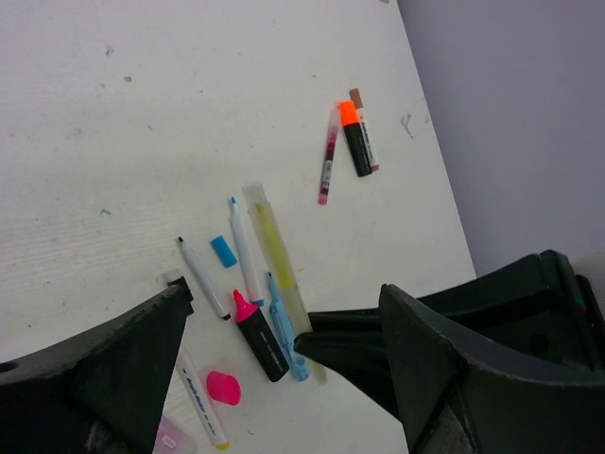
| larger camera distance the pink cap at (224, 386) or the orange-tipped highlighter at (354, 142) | The orange-tipped highlighter. |
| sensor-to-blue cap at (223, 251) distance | 351 mm. |
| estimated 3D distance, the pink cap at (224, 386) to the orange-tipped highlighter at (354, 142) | 347 mm. |
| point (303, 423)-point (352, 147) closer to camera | Point (303, 423). |
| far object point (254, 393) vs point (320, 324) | Point (254, 393). |
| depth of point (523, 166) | 635 mm. |
